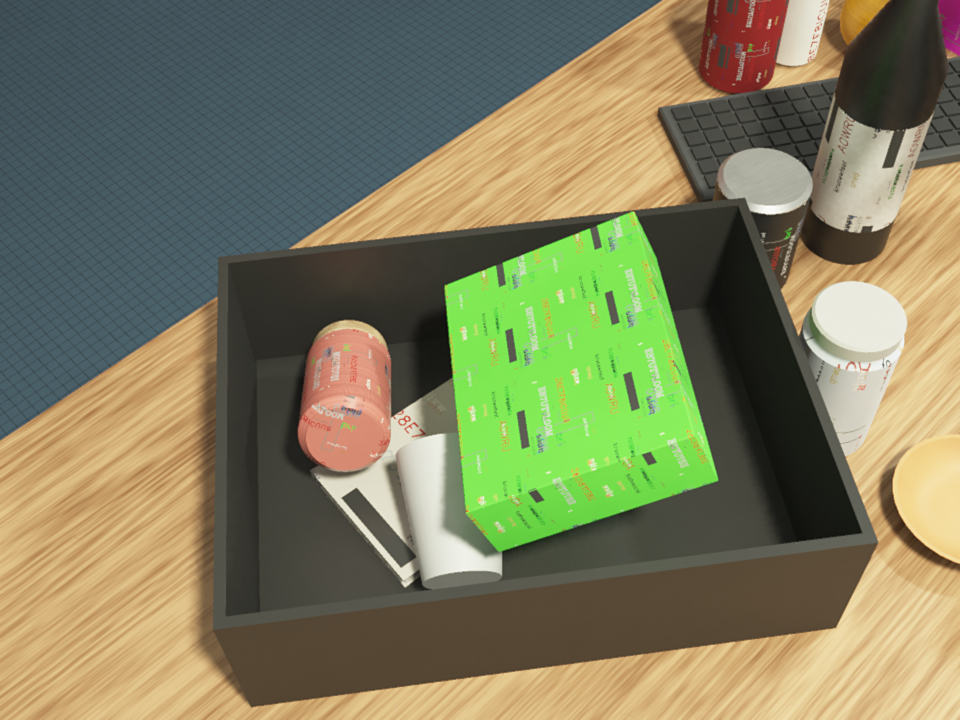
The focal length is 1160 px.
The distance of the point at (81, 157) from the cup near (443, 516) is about 1.83 meters.
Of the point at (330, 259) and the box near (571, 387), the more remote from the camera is the point at (330, 259).
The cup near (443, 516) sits 0.78 meters from the camera.
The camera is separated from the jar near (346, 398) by 0.80 meters.
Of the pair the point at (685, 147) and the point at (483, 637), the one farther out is the point at (685, 147).
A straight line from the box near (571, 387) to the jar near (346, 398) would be 0.17 meters long.
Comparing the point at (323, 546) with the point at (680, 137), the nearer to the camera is the point at (323, 546).
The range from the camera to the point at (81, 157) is 2.35 meters.
